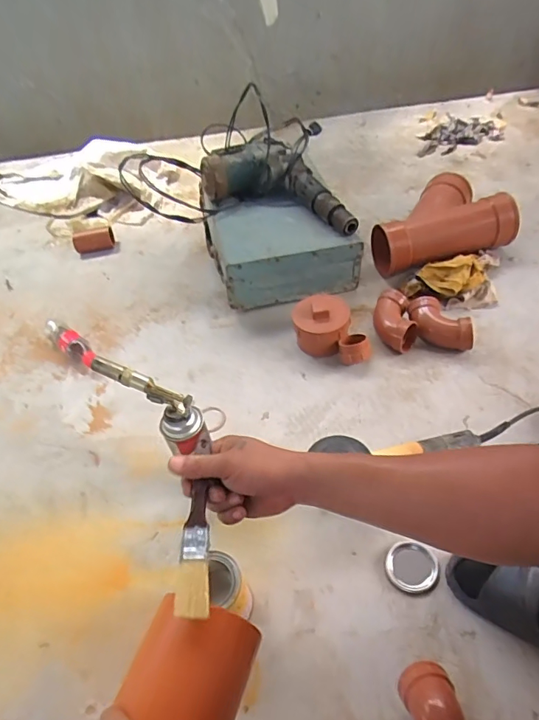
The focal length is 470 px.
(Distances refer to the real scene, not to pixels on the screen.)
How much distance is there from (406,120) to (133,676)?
1.50 m

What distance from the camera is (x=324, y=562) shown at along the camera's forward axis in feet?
2.19

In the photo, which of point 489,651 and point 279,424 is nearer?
point 489,651

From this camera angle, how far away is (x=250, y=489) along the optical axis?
44.4 cm

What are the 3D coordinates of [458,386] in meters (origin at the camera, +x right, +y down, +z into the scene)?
(0.336, 0.049, 0.839)

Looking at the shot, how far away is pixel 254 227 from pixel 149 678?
0.87 m

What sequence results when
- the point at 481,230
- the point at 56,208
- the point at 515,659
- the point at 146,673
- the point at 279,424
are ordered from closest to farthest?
the point at 146,673, the point at 515,659, the point at 279,424, the point at 481,230, the point at 56,208

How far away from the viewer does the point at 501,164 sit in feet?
4.05

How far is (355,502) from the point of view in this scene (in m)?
0.43

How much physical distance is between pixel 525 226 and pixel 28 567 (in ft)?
3.85

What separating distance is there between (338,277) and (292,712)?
79.0 cm

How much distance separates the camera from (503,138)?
4.261 ft

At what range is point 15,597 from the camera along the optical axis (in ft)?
2.22

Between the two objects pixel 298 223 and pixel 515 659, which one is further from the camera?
pixel 298 223

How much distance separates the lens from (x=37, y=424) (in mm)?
913

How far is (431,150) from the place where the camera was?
1.33 meters

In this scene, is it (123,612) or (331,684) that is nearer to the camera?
(331,684)

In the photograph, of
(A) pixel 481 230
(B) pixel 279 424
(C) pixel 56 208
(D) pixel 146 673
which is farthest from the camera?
(C) pixel 56 208

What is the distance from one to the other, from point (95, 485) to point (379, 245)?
0.75 metres

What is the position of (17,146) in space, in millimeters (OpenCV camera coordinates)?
(-1004, -839, 1967)

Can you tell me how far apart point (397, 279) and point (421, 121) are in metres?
0.64

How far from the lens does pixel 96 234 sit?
4.240 feet

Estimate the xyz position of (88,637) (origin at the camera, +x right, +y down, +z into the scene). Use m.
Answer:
(-0.258, 0.394, 0.631)
